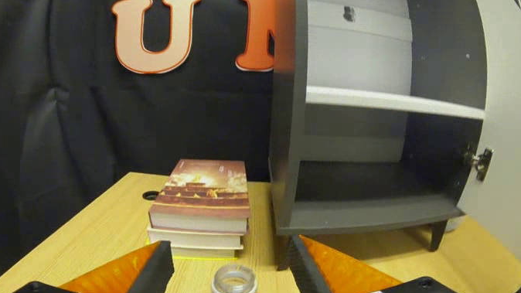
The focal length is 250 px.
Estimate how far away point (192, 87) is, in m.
0.758
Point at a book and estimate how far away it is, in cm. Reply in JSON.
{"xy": [201, 201], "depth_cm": 41.9}
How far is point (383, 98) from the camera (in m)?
0.266
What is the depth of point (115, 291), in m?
0.081
